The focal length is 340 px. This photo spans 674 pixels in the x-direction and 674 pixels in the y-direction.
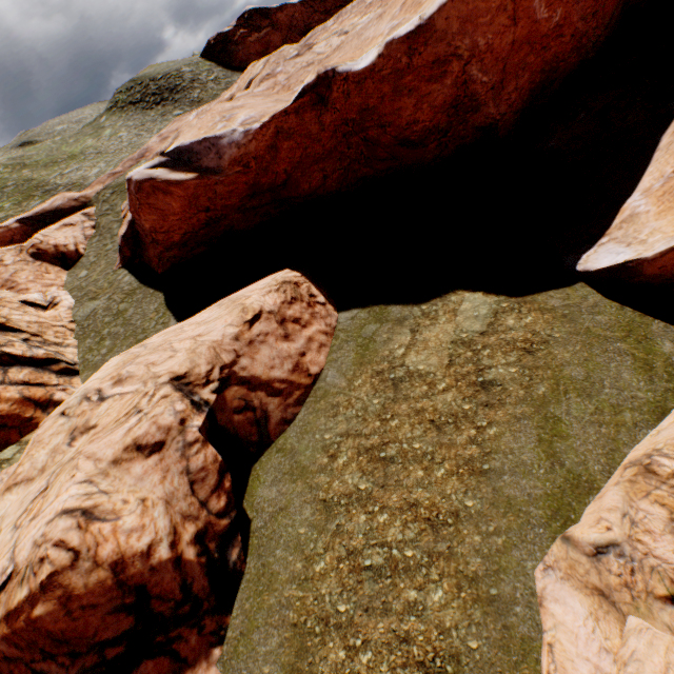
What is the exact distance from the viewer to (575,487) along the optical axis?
29.9 ft

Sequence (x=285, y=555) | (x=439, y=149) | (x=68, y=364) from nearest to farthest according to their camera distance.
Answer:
1. (x=285, y=555)
2. (x=68, y=364)
3. (x=439, y=149)

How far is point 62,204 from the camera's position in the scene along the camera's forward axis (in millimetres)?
29531

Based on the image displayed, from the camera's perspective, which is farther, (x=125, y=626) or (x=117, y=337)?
(x=117, y=337)

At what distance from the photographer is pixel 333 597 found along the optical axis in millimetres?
8773

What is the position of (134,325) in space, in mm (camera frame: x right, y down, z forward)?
(-11411, -622, 18969)

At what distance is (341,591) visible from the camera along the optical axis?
29.0 ft

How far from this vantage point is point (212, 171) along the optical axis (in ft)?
58.1

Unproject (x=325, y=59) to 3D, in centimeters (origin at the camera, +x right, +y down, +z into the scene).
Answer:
(-71, -1779, 2161)

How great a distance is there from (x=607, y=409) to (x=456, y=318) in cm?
559

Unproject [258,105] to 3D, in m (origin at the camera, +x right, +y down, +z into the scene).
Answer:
(-4.45, -13.12, 19.12)

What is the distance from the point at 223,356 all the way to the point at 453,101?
1640 centimetres

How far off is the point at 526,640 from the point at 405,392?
6.90 m

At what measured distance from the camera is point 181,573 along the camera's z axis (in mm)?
8641

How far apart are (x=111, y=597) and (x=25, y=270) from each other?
81.6 feet

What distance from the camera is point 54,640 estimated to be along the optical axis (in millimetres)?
7617

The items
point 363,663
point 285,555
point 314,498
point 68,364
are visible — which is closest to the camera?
point 363,663

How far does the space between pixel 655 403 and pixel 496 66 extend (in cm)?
1652

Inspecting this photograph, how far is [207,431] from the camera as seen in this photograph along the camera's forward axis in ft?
36.1

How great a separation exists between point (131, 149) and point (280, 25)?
29.4 meters

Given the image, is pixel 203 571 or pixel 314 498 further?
pixel 314 498

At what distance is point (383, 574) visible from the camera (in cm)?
888

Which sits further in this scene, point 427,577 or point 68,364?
point 68,364
